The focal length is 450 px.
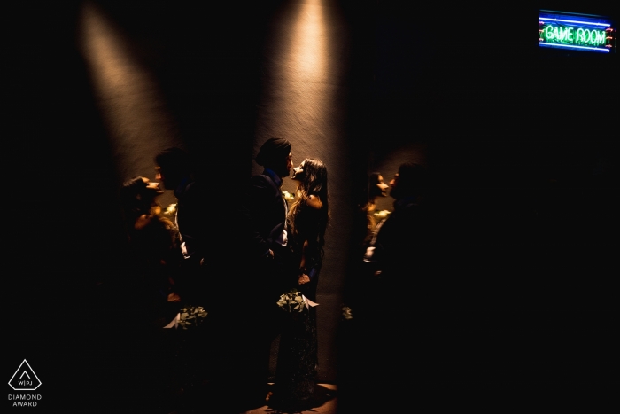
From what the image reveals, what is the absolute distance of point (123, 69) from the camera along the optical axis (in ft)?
13.9

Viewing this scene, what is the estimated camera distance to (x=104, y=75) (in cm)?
423

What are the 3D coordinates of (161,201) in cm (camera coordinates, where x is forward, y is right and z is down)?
(409, -134, -5)

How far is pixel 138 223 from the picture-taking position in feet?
13.1

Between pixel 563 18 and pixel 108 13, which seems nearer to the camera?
pixel 108 13

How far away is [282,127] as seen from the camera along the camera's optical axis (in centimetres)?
458

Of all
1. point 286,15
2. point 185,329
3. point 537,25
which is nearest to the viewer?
point 185,329

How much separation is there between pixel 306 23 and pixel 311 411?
386cm

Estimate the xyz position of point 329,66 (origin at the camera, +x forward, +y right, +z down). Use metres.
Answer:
(4.70, 0.21, -1.46)

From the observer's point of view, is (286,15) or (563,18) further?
(563,18)

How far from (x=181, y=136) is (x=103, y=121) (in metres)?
0.73

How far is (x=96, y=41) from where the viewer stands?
13.9 ft

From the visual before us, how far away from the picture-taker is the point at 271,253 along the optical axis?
4.08 meters

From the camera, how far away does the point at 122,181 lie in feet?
14.0

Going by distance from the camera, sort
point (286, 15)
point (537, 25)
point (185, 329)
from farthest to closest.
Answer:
1. point (537, 25)
2. point (286, 15)
3. point (185, 329)

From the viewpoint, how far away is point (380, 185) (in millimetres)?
4641

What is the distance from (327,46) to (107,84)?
2190 millimetres

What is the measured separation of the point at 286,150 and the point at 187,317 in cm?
172

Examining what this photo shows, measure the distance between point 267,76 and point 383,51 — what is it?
1301 millimetres

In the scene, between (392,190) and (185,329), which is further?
(392,190)

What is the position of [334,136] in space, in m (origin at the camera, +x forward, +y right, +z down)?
(4.74, 0.26, -0.74)

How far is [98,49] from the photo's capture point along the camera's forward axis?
4.23 m

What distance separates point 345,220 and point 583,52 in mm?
4125
